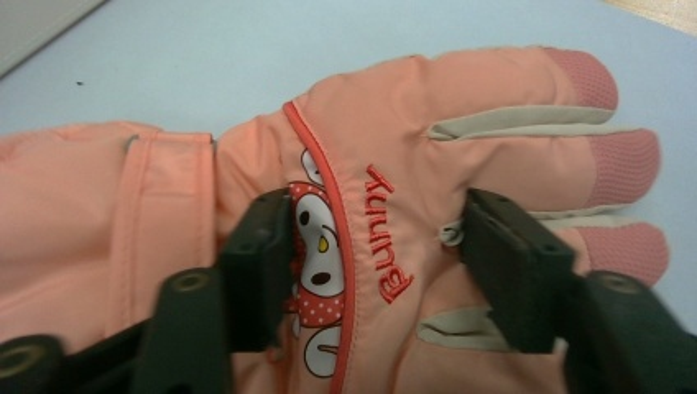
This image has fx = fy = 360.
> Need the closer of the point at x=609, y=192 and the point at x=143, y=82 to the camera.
the point at x=609, y=192
